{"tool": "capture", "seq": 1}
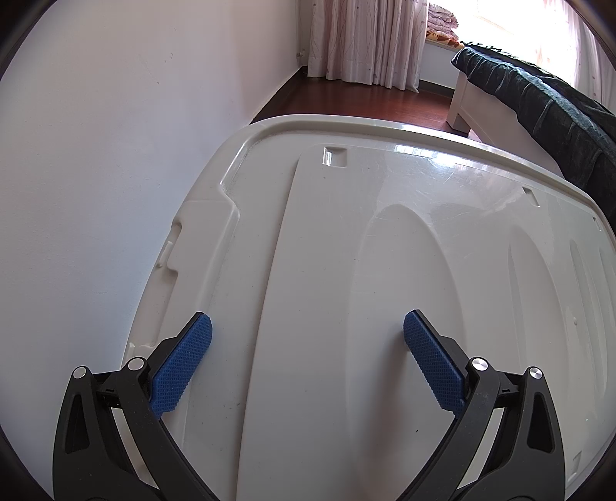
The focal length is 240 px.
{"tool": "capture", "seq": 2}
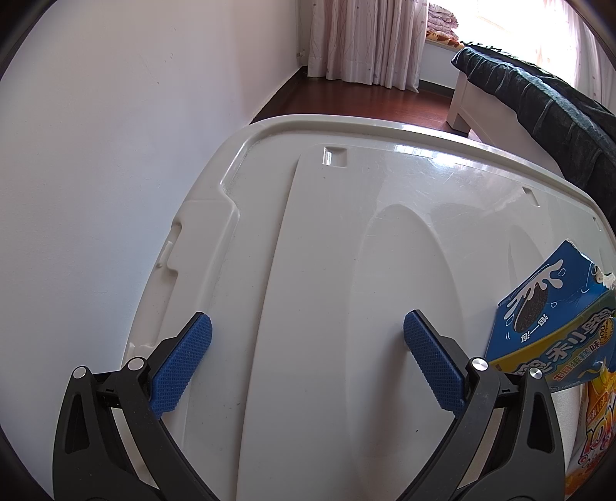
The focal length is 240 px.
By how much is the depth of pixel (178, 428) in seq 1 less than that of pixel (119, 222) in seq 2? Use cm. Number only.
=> 23
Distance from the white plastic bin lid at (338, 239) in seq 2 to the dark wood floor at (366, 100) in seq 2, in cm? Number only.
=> 137
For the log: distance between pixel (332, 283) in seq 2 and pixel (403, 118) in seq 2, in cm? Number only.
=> 125
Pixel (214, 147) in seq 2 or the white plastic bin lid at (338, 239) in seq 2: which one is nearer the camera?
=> white plastic bin lid at (338, 239) in seq 2
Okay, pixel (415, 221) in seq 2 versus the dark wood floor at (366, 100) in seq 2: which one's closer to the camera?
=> pixel (415, 221) in seq 2
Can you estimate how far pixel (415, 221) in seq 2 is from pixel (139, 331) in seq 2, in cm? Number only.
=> 18
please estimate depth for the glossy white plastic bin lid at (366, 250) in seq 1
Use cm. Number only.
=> 13
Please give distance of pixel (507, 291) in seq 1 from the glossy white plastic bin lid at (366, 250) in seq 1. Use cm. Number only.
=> 10
